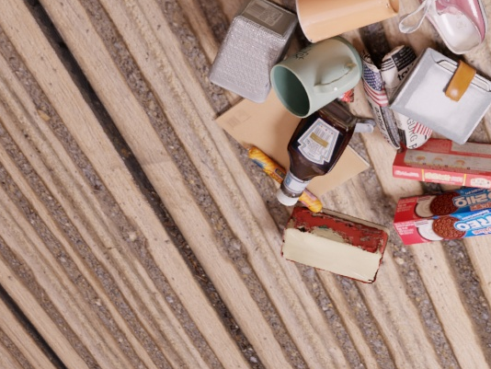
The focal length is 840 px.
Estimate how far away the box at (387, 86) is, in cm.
121.1
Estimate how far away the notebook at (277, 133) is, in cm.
132.8
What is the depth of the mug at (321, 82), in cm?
114.8
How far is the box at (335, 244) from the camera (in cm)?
139.9
